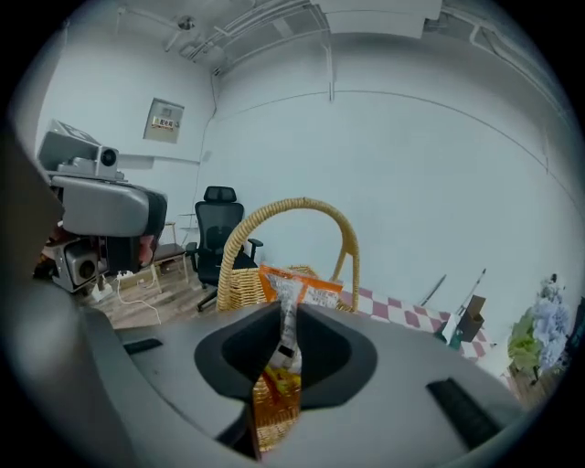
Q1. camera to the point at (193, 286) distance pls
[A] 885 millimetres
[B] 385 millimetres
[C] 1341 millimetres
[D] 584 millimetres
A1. C

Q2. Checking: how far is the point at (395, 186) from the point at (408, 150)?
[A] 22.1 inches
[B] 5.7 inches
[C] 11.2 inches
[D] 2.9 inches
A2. C

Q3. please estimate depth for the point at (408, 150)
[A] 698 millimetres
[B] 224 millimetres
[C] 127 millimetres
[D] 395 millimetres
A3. A

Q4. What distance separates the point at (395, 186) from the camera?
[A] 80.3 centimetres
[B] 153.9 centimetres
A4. A

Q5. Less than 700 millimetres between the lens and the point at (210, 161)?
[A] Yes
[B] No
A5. B

